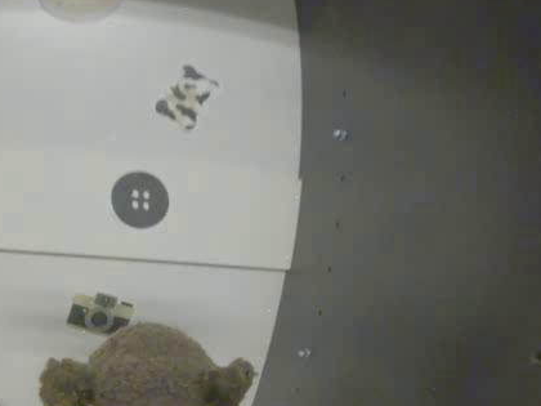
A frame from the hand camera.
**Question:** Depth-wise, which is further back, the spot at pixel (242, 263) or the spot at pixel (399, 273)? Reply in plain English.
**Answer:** Out of the spot at pixel (242, 263) and the spot at pixel (399, 273), the one further from the camera is the spot at pixel (242, 263).

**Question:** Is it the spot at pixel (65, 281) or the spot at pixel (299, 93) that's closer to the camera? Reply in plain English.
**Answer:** Looking at the spot at pixel (65, 281) and the spot at pixel (299, 93), what sits nearer the lens is the spot at pixel (65, 281).

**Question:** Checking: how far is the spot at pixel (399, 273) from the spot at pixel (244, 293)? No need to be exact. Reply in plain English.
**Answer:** Measured in 3D, the distance from the spot at pixel (399, 273) to the spot at pixel (244, 293) is 133 mm.

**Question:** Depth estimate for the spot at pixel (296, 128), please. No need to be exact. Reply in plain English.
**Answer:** From where the picture was taken, the spot at pixel (296, 128) is about 329 mm away.

